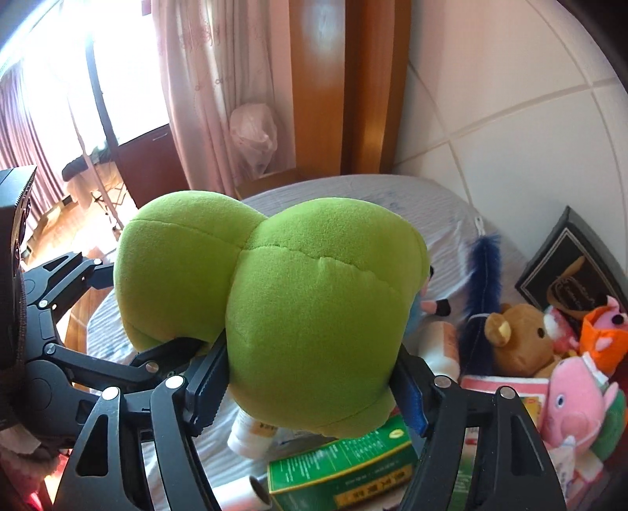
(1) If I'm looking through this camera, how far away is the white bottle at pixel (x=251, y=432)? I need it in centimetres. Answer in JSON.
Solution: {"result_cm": 20.5}
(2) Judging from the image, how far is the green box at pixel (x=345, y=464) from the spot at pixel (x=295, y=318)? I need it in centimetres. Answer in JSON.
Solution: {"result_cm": 18.2}
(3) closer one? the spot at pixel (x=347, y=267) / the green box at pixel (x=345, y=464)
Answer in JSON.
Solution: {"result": "spot at pixel (x=347, y=267)"}
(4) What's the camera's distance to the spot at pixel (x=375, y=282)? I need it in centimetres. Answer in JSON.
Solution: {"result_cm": 8.6}
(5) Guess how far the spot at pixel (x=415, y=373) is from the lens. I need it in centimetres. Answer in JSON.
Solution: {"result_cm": 7.8}
